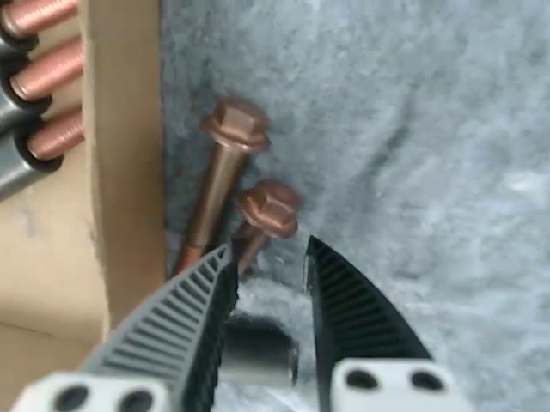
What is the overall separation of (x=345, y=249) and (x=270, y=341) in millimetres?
45

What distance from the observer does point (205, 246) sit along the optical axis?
0.136m

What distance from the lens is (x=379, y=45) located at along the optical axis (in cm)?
10.6

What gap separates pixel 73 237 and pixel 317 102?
0.370 feet

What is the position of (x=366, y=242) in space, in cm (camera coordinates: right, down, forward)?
(2.9, 1.1, 12.3)

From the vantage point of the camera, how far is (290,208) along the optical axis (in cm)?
12.0

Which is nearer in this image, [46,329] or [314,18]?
[314,18]

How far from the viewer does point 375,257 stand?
0.405 ft

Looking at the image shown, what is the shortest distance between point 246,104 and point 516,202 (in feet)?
0.272

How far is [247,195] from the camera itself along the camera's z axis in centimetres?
12.3

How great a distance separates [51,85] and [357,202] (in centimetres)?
10.6

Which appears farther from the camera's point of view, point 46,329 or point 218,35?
point 46,329

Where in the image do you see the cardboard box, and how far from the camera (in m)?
[130, 172], 0.114 m

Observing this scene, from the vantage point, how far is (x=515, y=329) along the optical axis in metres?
0.120

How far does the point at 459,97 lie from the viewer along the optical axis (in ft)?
0.347

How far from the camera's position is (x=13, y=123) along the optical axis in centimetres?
13.1

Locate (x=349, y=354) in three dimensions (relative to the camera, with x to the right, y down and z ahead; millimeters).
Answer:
(16, 30, 80)
